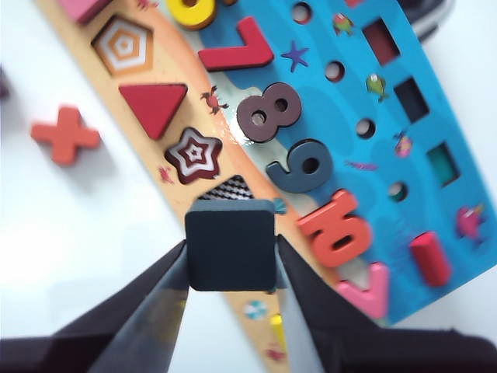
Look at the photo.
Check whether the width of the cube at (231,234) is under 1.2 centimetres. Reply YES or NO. NO
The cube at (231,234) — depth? Roughly 11.2 centimetres from the viewpoint.
